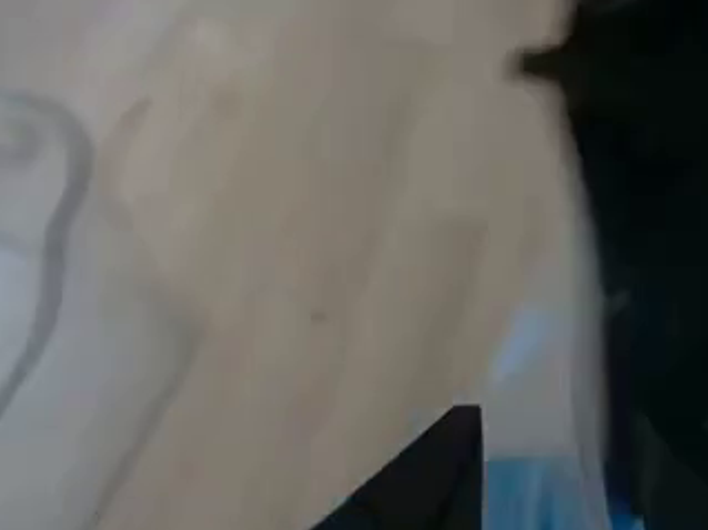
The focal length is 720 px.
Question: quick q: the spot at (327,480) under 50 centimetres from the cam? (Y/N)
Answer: Y.

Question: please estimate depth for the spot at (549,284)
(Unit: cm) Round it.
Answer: 29 centimetres.

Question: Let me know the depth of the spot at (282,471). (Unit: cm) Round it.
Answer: 27 centimetres.

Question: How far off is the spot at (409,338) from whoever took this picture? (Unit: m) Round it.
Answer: 0.29 metres.

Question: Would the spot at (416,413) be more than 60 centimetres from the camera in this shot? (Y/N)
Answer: N.

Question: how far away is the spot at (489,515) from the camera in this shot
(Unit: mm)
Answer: 245 millimetres.

